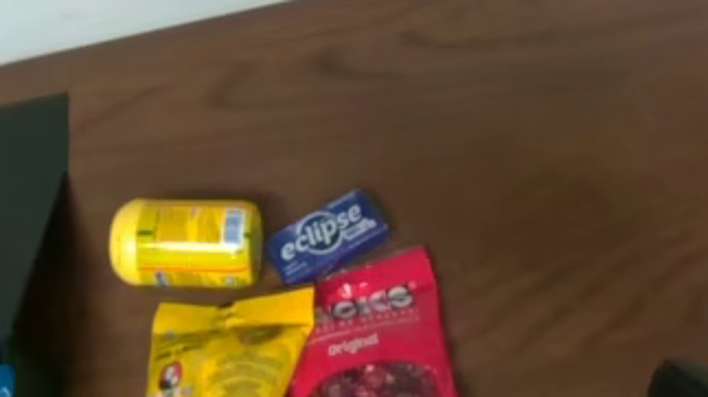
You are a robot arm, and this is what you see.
The blue packet at (343, 229) is roughly 3.9 cm across.
The real-world length of the blue packet at (343, 229) comes to approximately 7.8 cm.
The blue packet at (343, 229) has a depth from the camera of 47.5 cm.
